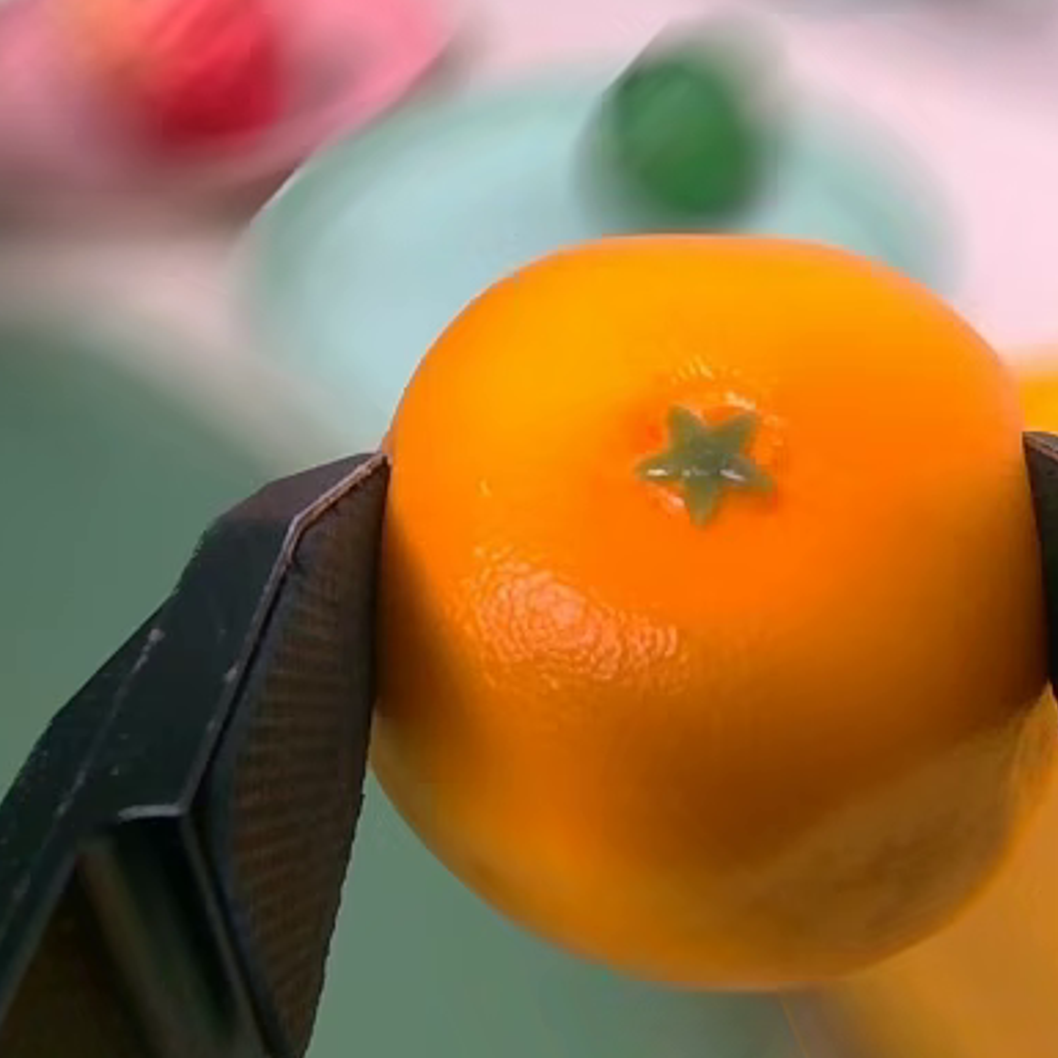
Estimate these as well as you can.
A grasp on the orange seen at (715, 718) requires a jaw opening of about 0.055 metres.
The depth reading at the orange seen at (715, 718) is 0.080 metres.
